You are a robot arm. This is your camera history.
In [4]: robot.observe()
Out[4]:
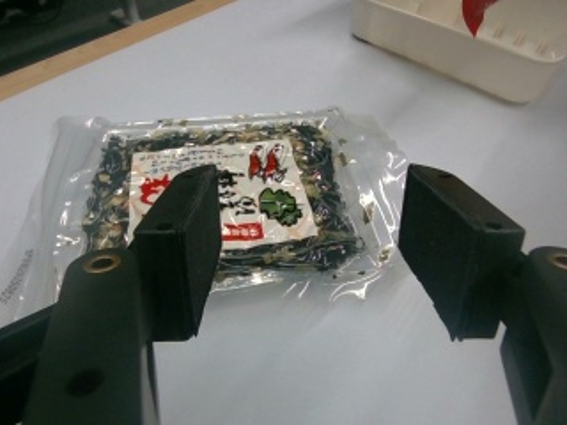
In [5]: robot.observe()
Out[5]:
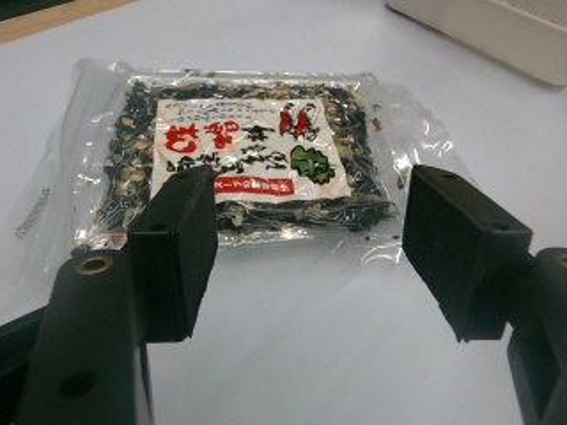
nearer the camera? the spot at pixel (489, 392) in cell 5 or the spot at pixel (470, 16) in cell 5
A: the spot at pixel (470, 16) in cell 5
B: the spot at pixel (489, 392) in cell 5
B
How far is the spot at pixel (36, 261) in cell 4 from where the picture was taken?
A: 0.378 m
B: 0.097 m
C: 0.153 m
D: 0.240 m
D
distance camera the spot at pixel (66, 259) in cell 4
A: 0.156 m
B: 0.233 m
B
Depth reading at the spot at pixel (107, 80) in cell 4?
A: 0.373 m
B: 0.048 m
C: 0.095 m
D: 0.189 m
A
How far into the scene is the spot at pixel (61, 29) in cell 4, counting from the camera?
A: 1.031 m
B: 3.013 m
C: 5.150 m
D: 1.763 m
D
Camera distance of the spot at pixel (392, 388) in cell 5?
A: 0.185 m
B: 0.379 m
A
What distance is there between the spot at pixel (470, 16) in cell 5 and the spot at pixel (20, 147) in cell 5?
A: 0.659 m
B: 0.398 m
B
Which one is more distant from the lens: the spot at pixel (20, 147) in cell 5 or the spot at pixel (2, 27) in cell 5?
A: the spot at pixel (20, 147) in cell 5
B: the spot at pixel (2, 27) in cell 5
B
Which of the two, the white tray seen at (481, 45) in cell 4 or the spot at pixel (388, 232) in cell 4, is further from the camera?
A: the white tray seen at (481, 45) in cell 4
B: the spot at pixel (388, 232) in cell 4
A
